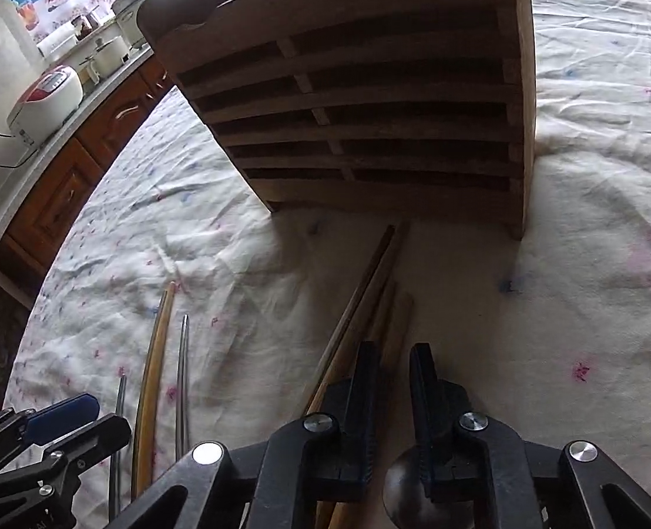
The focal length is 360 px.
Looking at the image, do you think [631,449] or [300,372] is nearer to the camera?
[631,449]

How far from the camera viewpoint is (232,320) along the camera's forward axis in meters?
0.172

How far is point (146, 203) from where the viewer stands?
0.293 m

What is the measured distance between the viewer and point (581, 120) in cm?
15.1

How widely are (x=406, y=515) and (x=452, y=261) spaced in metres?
0.098

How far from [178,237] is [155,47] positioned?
13.4 cm

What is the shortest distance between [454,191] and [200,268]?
0.147m

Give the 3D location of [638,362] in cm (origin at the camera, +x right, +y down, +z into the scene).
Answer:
(10.4, 3.5, 8.5)

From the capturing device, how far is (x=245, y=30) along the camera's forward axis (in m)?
0.104

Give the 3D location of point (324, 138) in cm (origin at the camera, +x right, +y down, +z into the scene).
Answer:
(-0.1, -5.0, 13.8)

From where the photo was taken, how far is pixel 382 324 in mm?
138

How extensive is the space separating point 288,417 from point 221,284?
0.085 m

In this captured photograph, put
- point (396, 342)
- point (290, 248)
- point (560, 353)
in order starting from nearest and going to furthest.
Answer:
point (560, 353)
point (396, 342)
point (290, 248)

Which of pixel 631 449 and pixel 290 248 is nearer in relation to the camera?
pixel 631 449

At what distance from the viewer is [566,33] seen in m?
0.207

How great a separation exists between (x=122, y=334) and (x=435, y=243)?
0.645 ft

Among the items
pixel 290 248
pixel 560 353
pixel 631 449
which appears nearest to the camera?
pixel 631 449

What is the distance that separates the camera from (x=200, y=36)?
0.372 feet

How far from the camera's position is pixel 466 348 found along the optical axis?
0.119 metres

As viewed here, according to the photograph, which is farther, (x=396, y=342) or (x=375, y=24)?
(x=396, y=342)

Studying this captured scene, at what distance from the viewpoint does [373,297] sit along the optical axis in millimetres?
146

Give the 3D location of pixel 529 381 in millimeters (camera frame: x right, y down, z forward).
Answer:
(66, 40, 102)

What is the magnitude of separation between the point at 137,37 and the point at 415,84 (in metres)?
1.775
